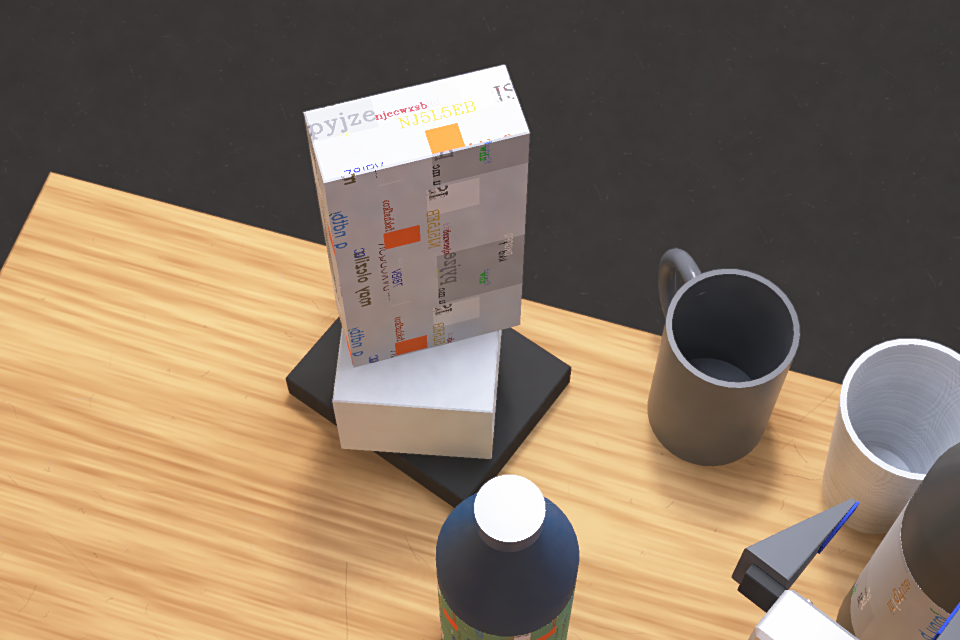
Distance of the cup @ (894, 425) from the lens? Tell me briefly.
87.9 centimeters, roughly.
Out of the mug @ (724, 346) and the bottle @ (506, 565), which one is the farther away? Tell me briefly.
The mug, it's more distant.
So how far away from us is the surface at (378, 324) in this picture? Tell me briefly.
The depth is 79.8 centimeters.
